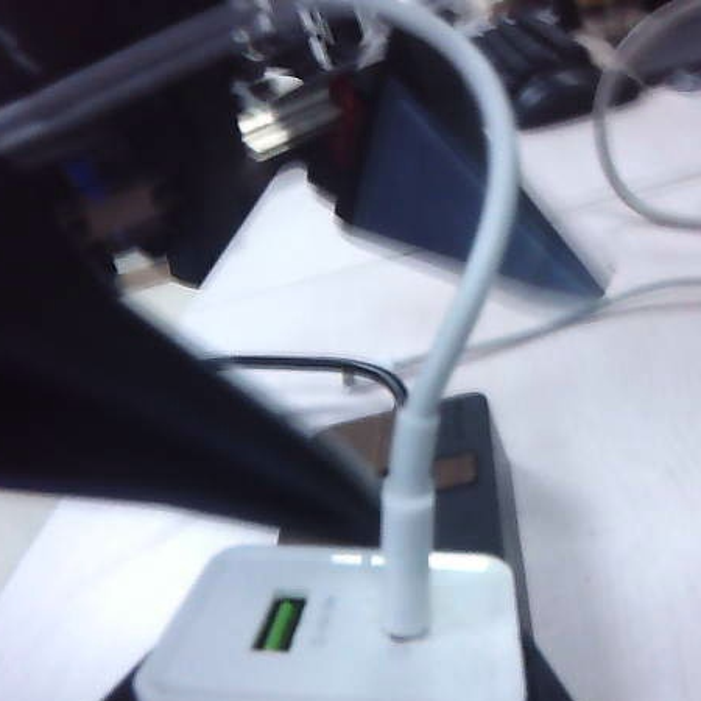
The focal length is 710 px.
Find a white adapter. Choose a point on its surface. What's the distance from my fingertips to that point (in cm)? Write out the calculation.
Where the fingertips would meet: at (346, 647), depth ~ 9.6 cm
White adapter: at (276, 658), depth ~ 8.4 cm
Forward = object depth - fingertip depth = 8.4 - 9.6 = -1.2 cm
Right of the fingertips ~ -0.7 cm
Down from the fingertips ~ -0.3 cm
Straight-line distance = sqrt(forward**2 + right**2 + down**2) = sqrt((-1.2)**2 + (-0.7)**2 + (-0.3)**2) = 1.4 cm
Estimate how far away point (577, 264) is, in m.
0.138
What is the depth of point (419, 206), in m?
0.155
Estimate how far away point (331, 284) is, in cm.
46.8
